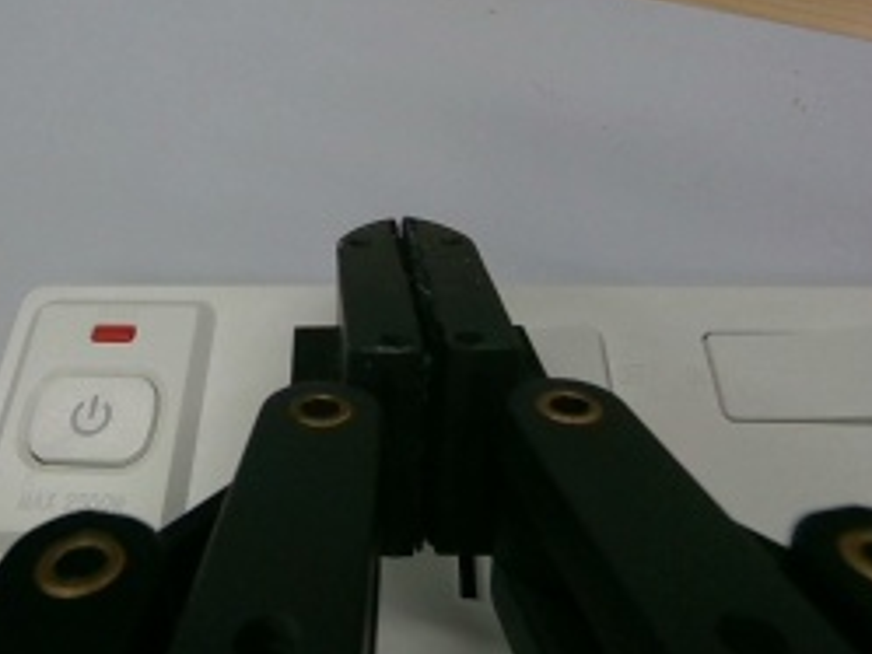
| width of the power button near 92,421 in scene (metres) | 0.013 |
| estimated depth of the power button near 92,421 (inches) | 4.2 |
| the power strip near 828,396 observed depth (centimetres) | 10.3 |
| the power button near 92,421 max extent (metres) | 0.018 |
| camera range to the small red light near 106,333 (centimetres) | 11.6 |
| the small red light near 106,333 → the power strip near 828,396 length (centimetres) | 10.3 |
